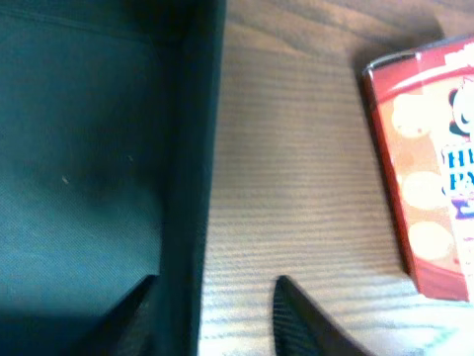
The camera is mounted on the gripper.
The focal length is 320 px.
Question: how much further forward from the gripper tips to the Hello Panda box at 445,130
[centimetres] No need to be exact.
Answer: Approx. 9 centimetres

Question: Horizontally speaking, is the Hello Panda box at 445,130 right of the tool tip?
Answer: Yes

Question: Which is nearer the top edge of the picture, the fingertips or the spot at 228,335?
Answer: The fingertips

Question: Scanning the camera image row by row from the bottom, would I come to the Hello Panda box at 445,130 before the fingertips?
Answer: No

